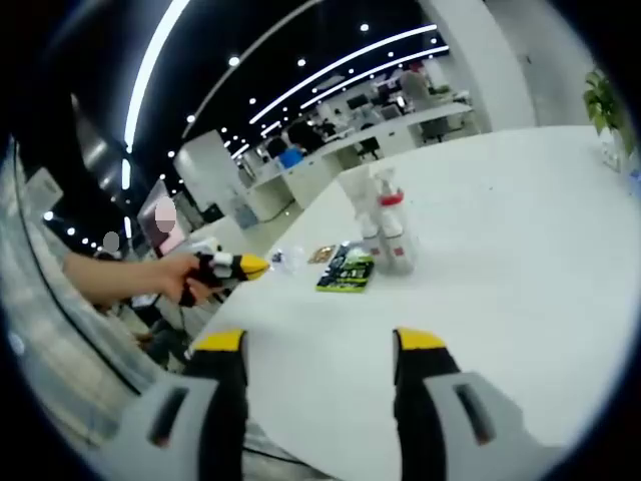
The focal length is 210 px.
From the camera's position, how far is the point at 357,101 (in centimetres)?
471.1

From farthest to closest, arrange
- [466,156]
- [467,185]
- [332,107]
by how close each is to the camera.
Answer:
1. [332,107]
2. [466,156]
3. [467,185]

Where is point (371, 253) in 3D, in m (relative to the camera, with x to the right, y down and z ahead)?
(0.087, 0.025, 0.358)

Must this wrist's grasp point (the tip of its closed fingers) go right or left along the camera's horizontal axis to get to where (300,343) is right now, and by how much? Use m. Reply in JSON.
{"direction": "left", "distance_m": 0.045}

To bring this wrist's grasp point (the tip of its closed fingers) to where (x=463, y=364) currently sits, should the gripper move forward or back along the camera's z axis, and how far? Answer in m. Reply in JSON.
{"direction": "forward", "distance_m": 0.040}

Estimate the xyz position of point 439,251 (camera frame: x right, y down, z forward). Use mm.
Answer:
(215, 23, 338)

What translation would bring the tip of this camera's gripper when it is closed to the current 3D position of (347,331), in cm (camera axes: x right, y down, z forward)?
(2.9, 8.9, 17.5)

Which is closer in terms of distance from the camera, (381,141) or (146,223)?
(146,223)

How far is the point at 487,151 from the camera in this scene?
537mm

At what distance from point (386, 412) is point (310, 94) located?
6597 mm

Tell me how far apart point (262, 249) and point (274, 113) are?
4306 millimetres

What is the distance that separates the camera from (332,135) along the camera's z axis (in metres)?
3.574

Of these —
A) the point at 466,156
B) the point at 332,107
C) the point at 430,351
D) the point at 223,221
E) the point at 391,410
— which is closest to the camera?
the point at 430,351

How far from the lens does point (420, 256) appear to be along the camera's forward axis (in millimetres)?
355

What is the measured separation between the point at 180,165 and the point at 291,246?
491.8 cm

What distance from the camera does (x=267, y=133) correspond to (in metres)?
5.204

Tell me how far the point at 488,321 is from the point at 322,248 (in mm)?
435

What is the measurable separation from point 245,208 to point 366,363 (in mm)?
4293

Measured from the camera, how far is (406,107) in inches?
130.72

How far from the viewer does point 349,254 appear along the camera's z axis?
470 mm

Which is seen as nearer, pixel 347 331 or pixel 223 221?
pixel 347 331

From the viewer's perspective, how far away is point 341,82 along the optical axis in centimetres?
489.1

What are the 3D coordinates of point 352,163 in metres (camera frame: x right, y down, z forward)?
(0.487, -1.169, 3.119)

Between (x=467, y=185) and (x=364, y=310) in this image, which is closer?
(x=364, y=310)

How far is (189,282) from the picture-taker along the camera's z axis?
311 millimetres

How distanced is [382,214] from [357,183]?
65 millimetres

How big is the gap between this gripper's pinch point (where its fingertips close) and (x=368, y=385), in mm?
159
